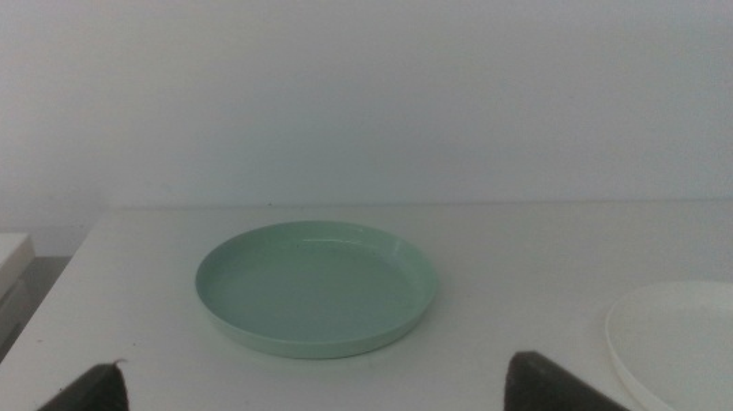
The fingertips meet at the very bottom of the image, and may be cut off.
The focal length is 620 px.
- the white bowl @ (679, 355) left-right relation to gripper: Right.
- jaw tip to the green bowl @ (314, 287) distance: 0.36 metres.
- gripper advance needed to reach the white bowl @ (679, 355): 0.24 metres.
